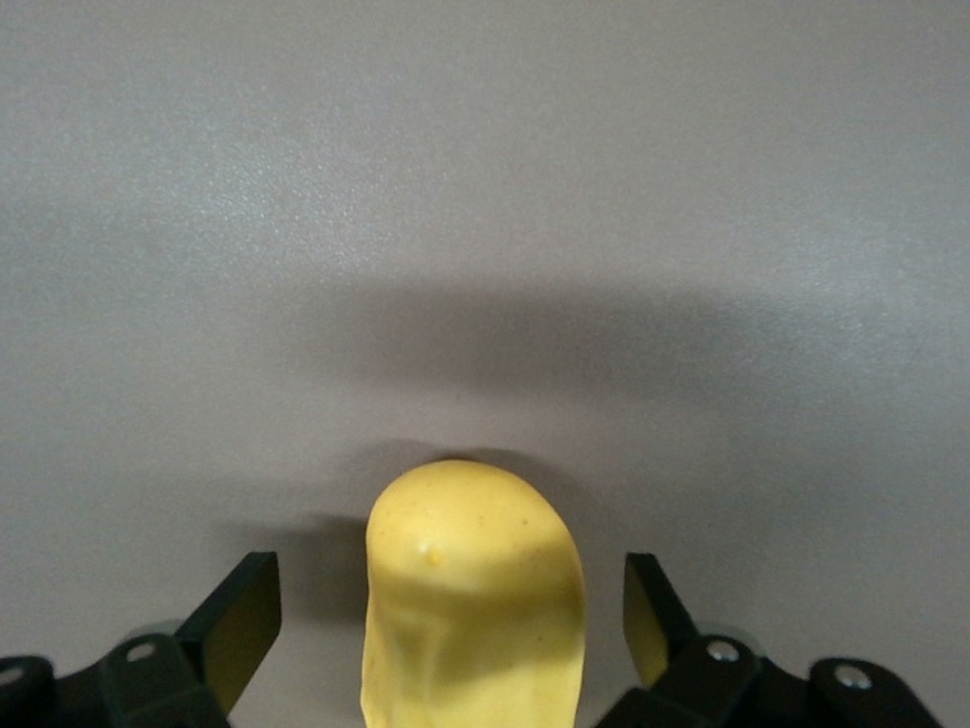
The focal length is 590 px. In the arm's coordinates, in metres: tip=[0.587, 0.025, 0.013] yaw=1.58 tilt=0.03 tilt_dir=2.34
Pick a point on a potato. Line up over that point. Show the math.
Potato: at (473, 598)
Where the gripper would land: (452, 592)
Gap right in the picture ≈ 0.006 m
Gap up in the picture ≈ 0.015 m
Picture right, in the arm's axes = (cos(yaw), sin(yaw)) = (cos(1.58), sin(1.58)) = (-0.009, 1.000)
Picture up, in the arm's axes = (-sin(yaw), cos(yaw)) = (-1.000, -0.009)
Move = gap right × picture right + gap up × picture up = 0.006 × (-0.009, 1.000) + 0.015 × (-1.000, -0.009) = (-0.015, 0.006) m
New position = tip + move = (0.587, 0.025) + (-0.015, 0.006) = (0.572, 0.031) m
Length of the move = √((-0.015)² + 0.006²) = 0.016 m
Lined up to begin with (within 0.02 m)? 0.016 < 0.02, so yes
